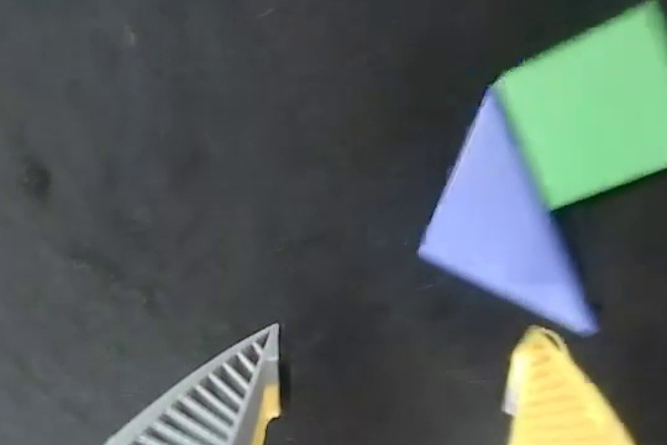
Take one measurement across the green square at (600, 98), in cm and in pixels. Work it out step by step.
Real size ≈ 3.5 cm
Edges: (573, 40), (637, 178)
Size in pixels = √((637 - 573)² + (178 - 40)²) = 152 px
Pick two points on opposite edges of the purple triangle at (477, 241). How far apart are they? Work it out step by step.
Real size ≈ 3.3 cm
Edges: (432, 262), (547, 209)
Size in pixels = √((547 - 432)² + (262 - 209)²) = 127 px
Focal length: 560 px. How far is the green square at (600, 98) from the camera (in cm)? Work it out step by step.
Depth = focal length × real size / size in pixels = 560 × 3.5 / 152 = 12.9 cm
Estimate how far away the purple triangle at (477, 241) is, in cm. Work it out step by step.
Depth = focal length × real size / size in pixels = 560 × 3.3 / 127 = 14.6 cm
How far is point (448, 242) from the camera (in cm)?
15.3
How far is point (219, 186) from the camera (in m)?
0.178
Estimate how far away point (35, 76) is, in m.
0.191
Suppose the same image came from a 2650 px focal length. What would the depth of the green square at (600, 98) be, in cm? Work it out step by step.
Depth = focal length × real size / size in pixels = 2650 × 3.5 / 152 = 61.0 cm
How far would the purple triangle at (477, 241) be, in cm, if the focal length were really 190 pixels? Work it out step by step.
Depth = focal length × real size / size in pixels = 190 × 3.3 / 127 = 4.9 cm
